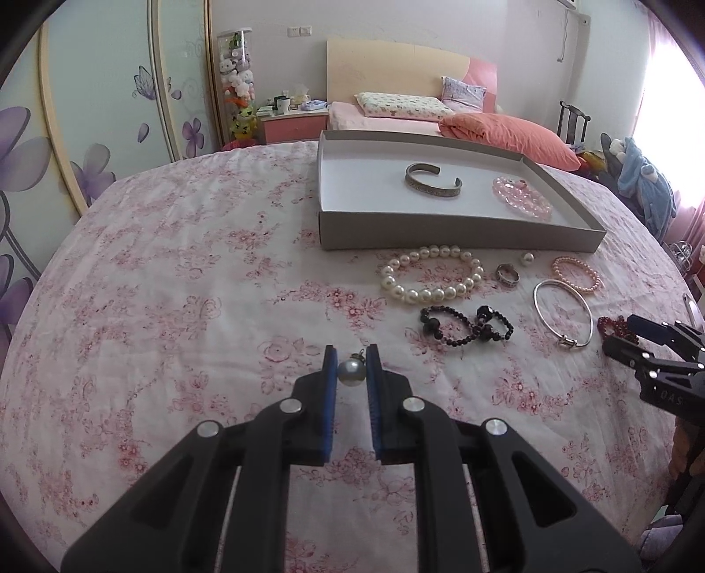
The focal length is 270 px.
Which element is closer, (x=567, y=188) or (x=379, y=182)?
(x=379, y=182)

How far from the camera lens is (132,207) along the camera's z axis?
261 mm

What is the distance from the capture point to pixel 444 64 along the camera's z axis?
1541 millimetres

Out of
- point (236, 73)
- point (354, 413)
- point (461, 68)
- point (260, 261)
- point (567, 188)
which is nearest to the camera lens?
point (354, 413)

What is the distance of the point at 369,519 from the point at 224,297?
161 millimetres

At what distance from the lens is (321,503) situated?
96mm

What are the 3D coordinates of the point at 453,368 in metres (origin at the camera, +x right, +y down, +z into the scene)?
(0.060, 0.047, 0.145)

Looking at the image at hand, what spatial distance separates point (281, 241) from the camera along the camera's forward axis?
0.213m

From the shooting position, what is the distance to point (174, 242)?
21.1 cm

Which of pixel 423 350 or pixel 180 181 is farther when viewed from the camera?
pixel 180 181

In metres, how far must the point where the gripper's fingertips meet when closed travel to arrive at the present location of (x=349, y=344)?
0.023

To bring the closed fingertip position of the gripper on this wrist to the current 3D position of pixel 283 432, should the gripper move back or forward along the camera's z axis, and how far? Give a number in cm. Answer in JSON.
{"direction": "back", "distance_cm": 6.9}

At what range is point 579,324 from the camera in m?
0.165

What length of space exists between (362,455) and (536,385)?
0.382 feet

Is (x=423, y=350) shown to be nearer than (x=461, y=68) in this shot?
Yes

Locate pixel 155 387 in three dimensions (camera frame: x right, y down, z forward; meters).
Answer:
(-0.119, 0.061, 0.125)

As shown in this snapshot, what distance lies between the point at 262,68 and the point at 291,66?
0.222 meters

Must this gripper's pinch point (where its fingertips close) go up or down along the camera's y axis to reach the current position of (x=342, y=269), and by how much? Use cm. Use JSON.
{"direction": "up", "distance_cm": 4.8}

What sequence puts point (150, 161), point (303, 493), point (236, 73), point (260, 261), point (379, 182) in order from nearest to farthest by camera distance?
1. point (303, 493)
2. point (260, 261)
3. point (379, 182)
4. point (150, 161)
5. point (236, 73)

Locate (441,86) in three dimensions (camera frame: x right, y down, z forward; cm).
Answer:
(74.4, -165.7, 168.3)

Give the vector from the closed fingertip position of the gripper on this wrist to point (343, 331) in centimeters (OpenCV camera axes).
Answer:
(-0.4, -0.9, 2.9)

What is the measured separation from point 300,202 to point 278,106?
1.856 metres

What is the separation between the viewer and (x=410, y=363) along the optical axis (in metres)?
0.147

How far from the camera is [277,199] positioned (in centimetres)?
25.6

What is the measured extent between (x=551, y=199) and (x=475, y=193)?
142mm

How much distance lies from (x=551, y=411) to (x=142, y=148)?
1459 mm

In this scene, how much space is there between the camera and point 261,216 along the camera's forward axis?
236 millimetres
